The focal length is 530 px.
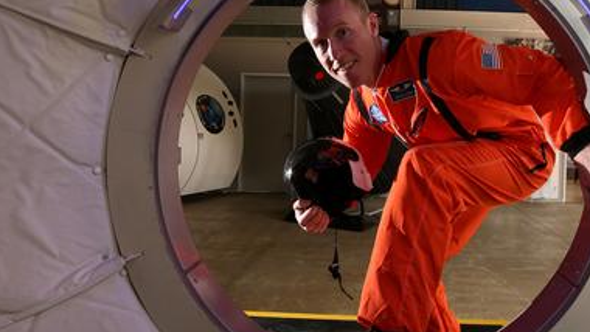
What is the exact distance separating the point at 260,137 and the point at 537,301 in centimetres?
532

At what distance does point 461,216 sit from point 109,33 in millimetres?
1333

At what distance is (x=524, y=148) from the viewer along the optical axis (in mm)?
1912

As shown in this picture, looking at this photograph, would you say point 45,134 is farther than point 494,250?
No

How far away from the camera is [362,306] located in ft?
5.62

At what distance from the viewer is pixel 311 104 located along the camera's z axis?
5013 millimetres

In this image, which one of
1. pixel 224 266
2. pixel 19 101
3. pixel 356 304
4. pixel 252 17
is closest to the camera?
pixel 19 101

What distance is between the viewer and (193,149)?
500cm

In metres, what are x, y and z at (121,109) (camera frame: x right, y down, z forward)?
(-0.44, -0.15, 1.46)

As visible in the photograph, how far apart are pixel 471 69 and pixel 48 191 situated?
123cm

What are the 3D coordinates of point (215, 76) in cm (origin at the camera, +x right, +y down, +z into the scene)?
(-84, -97, 591)

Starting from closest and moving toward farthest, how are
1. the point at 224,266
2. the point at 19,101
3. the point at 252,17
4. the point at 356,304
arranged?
1. the point at 19,101
2. the point at 356,304
3. the point at 224,266
4. the point at 252,17

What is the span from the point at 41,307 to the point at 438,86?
4.24 ft

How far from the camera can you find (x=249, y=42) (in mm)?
6390

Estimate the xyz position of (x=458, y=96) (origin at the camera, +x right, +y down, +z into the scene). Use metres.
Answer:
(0.55, -0.23, 1.74)

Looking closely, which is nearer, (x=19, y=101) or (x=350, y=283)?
(x=19, y=101)

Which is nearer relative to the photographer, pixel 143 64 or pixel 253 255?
pixel 143 64

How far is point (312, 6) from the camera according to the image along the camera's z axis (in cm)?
181

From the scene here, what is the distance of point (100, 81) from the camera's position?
1473 millimetres

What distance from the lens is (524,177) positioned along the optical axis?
6.24 feet

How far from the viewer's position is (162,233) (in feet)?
4.85

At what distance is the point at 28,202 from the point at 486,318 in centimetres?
225

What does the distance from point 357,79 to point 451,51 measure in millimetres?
351
